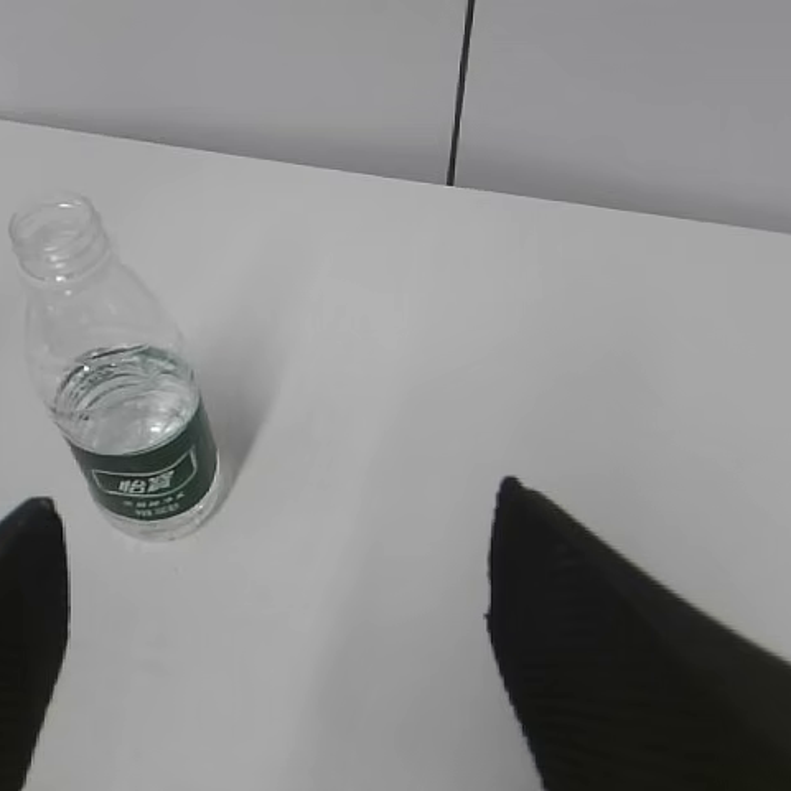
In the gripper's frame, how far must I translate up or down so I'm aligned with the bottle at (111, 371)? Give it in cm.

It's 5.1 centimeters down.

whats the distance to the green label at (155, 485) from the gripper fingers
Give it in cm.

22.0 centimeters.

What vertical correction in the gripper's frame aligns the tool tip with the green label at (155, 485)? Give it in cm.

The gripper should go 11.0 centimeters down.

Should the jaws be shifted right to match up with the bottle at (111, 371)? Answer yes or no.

no

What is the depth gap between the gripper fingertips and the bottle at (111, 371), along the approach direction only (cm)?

Around 17.0 centimeters forward.

